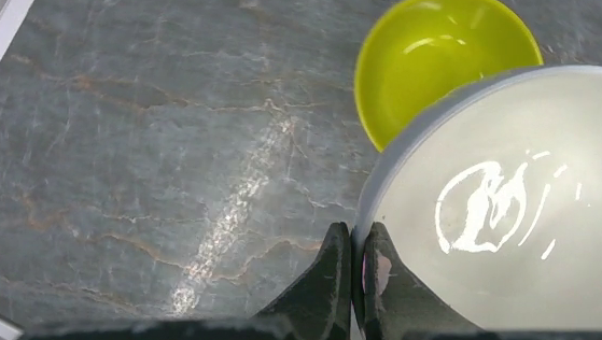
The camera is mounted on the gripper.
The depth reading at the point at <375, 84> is 29 cm.
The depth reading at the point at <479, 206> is 17 cm.
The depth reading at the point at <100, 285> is 34 cm.
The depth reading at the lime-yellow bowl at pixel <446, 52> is 30 cm.
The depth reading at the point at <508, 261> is 17 cm.
